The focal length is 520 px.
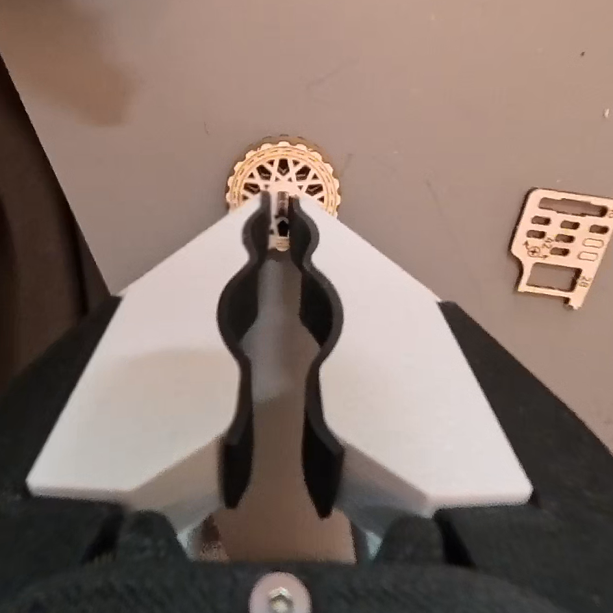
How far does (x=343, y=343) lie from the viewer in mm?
87

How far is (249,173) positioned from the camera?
0.151 m

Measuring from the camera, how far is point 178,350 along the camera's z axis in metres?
0.084

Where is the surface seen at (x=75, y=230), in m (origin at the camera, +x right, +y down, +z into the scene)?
(-0.086, -0.029, 0.188)

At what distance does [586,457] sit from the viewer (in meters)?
0.073

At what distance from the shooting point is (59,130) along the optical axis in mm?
150

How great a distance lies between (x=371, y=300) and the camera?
96 millimetres

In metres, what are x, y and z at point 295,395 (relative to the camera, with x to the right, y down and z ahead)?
(-0.005, 0.031, 0.199)

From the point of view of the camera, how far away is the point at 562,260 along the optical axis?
0.169 metres

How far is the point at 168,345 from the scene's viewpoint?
8.5cm

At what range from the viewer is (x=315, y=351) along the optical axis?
190mm
